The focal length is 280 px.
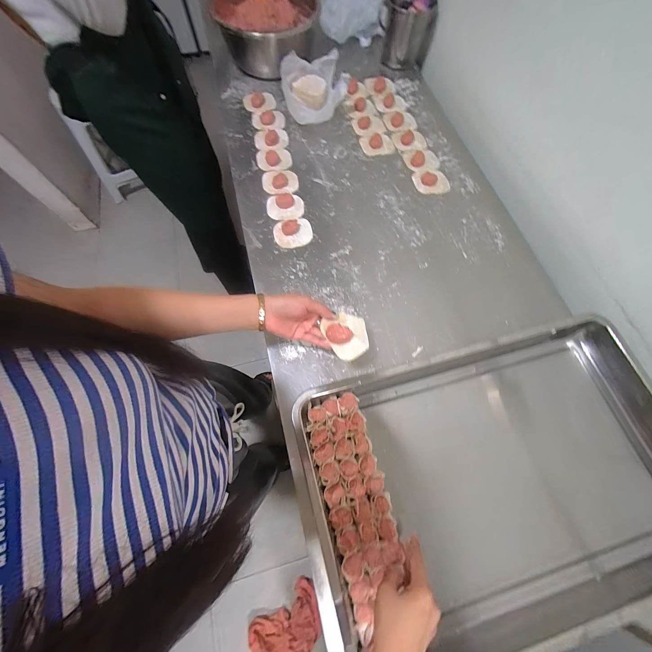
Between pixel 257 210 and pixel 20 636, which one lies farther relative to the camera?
pixel 257 210

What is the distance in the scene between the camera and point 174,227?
175.7 cm

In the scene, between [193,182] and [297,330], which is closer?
[297,330]

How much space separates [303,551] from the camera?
1054mm

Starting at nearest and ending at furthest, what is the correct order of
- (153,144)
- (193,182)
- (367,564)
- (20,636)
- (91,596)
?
(20,636), (91,596), (367,564), (153,144), (193,182)

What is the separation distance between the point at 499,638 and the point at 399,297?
0.518 metres

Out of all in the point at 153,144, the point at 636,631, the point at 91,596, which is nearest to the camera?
the point at 91,596

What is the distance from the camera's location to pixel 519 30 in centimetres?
80.8

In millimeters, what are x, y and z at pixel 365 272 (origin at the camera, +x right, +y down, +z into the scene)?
(83, -112, 595)

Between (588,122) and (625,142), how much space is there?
0.138 metres

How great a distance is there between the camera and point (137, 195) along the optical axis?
1.610 metres

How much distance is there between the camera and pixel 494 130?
1.071m

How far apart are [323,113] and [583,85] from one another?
877 millimetres

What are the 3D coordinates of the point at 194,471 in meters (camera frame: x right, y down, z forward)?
(-0.130, 0.145, 0.282)

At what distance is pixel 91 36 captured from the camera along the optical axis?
56.2 centimetres

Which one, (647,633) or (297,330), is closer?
(297,330)

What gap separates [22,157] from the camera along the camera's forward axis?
1229mm

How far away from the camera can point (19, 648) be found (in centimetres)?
12.2

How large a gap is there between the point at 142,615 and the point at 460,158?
3.062ft

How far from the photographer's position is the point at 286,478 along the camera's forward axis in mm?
1162

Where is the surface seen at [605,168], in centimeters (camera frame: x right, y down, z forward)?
(103.2, -58.2, 105.0)

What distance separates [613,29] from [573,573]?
132.0 centimetres

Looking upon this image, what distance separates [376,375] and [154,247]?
189.4 centimetres
